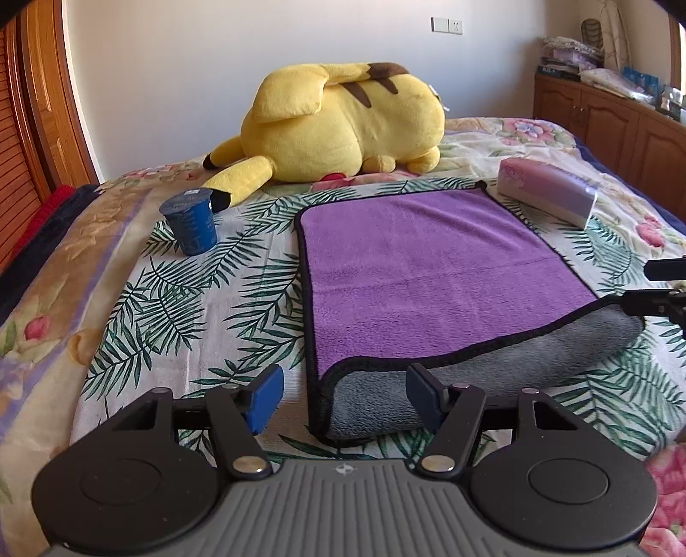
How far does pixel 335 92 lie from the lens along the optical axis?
475 mm

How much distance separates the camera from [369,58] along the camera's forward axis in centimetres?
117.5

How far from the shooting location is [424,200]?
0.401m

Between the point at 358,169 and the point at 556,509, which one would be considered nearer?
the point at 556,509

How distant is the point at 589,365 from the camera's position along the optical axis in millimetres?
185

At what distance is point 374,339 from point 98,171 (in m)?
1.791

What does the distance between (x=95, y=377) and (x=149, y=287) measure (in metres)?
0.122

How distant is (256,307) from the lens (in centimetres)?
27.2

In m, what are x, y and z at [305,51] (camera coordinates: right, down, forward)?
(-0.183, -1.101, 1.112)

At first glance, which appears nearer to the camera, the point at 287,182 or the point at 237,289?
the point at 237,289

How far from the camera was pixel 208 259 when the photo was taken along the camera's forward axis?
1.107 ft

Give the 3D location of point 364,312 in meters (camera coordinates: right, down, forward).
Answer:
(0.014, 0.013, 0.252)

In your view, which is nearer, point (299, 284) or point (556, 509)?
point (556, 509)

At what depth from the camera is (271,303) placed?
277mm

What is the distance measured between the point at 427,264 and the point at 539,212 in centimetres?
23.2

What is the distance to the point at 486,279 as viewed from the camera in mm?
275

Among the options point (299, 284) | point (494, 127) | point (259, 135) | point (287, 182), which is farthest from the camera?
point (494, 127)

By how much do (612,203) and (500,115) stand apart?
50.82 inches

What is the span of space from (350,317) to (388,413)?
3.65 inches

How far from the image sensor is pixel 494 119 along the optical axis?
2.569ft

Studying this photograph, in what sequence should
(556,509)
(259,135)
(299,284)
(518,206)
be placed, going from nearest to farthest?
(556,509) → (299,284) → (518,206) → (259,135)

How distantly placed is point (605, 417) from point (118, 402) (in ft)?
1.206

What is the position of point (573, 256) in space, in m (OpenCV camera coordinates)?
(0.267, -0.048, 0.305)
